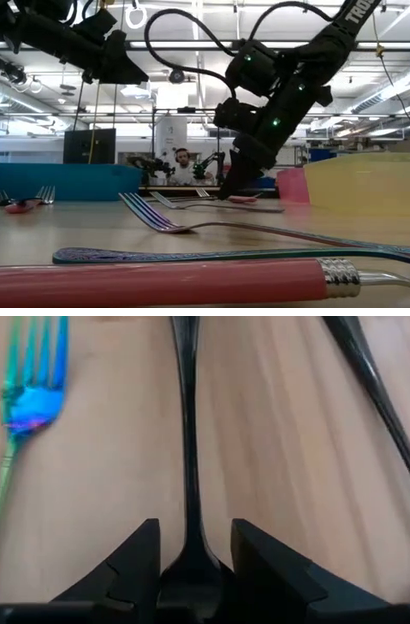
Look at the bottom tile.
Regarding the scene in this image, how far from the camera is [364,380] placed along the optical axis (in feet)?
0.526

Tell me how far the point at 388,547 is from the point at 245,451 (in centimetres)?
6.6

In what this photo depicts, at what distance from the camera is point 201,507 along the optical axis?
127mm

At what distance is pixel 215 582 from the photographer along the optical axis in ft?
0.344

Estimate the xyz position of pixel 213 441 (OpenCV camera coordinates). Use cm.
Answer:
(0.3, -1.1, 13.7)

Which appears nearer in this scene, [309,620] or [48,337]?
[309,620]

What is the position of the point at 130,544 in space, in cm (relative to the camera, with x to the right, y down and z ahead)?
(-1.9, 1.8, 8.2)

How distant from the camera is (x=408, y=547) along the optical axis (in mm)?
140

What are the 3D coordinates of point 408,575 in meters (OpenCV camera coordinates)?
(0.076, 0.040, 0.136)

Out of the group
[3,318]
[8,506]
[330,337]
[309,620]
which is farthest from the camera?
[330,337]

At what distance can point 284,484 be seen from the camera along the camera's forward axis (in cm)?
13.7

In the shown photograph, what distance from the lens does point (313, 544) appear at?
13.2 centimetres

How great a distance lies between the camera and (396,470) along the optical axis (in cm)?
14.9

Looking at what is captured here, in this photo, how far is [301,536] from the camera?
13.2 centimetres

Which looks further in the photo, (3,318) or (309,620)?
(3,318)

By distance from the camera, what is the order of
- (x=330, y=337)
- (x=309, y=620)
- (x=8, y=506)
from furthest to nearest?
(x=330, y=337)
(x=8, y=506)
(x=309, y=620)

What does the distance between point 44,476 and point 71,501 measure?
1.4 cm

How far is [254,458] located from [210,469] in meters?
0.019

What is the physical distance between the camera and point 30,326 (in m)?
0.136

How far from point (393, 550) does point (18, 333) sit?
174mm

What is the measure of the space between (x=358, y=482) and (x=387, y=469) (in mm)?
15

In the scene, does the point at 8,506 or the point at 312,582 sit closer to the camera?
the point at 312,582

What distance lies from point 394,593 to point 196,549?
0.256 feet
